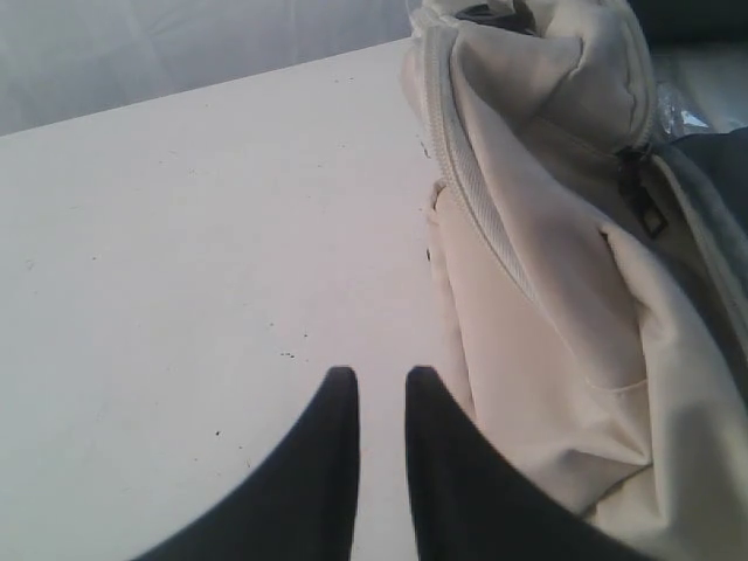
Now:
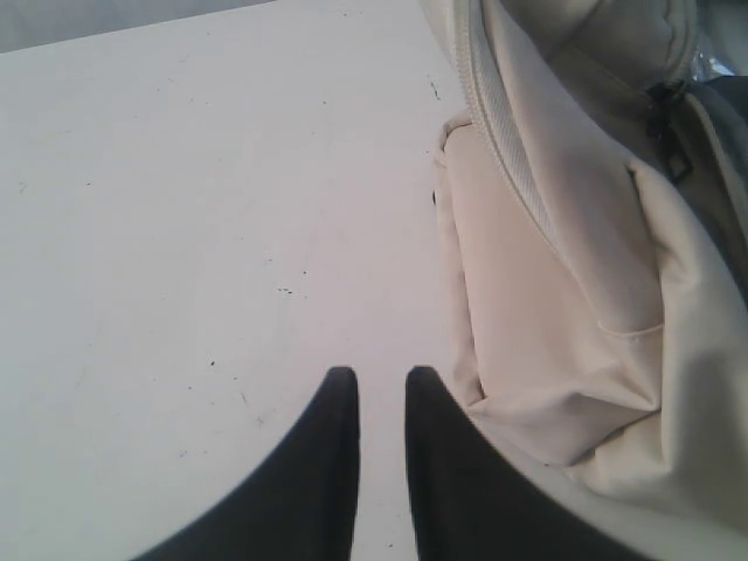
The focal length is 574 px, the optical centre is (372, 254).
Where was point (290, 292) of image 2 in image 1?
[292, 356]
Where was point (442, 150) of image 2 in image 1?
[433, 208]
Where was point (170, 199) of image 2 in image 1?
[172, 268]
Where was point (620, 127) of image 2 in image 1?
[593, 189]
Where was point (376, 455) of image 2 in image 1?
[383, 520]
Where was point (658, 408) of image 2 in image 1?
[650, 462]
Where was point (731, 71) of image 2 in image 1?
[702, 122]
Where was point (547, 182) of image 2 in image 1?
[524, 249]
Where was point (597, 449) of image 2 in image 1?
[598, 504]
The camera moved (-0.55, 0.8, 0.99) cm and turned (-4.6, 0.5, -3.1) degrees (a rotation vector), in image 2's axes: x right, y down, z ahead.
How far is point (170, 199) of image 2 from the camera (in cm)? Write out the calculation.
Same point in image 1: (172, 268)
Lens distortion: small
With the camera's turn undone = (172, 268) rotated by (4.6, -0.5, 3.1) degrees = (167, 211)
Shift in y = 211 - 199 = 12 px
Pixels from centre = 211 - 254 = -43 px
Depth = (focal length · move down - pixels from centre · move ahead) / shift = (574 · 0.8 - (-43) · 0.99) / 12 = (459.2 - (-42.57)) / 12 = 501.77 / 12 = 41.8 cm
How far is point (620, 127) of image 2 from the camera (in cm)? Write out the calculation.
Same point in image 1: (593, 189)
Lens distortion: small
With the camera's turn undone = (593, 189) rotated by (4.6, -0.5, 3.1) degrees = (594, 154)
Shift in y = 154 - 127 = 27 px
Pixels from centre = 154 - 254 = -100 px
Depth = (focal length · move down - pixels from centre · move ahead) / shift = (574 · 0.8 - (-100) · 0.99) / 27 = (459.2 - (-99)) / 27 = 558.2 / 27 = 20.7 cm
